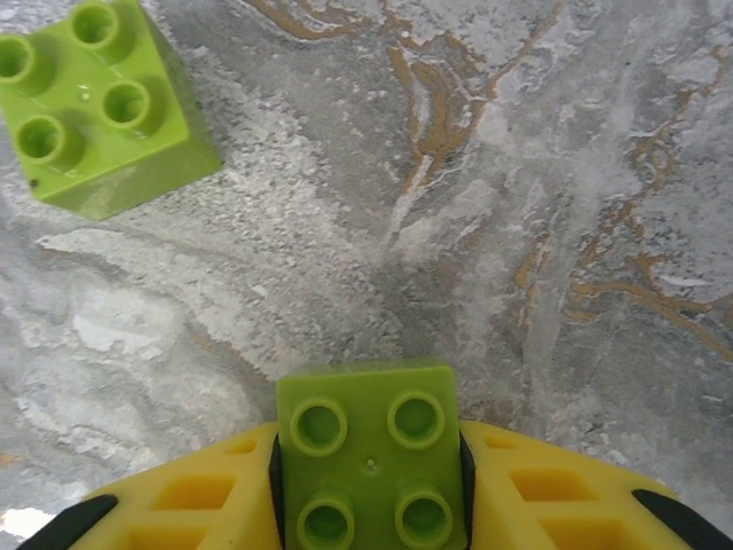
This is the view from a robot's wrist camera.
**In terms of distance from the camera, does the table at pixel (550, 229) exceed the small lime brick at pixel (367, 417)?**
yes

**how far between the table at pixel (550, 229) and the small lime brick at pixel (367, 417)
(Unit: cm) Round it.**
6 centimeters

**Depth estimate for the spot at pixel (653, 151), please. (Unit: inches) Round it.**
4 inches

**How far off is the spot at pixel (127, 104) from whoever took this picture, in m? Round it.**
0.08 meters

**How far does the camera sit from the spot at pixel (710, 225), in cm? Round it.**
10 centimeters

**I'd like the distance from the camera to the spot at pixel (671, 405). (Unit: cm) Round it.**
10 centimeters

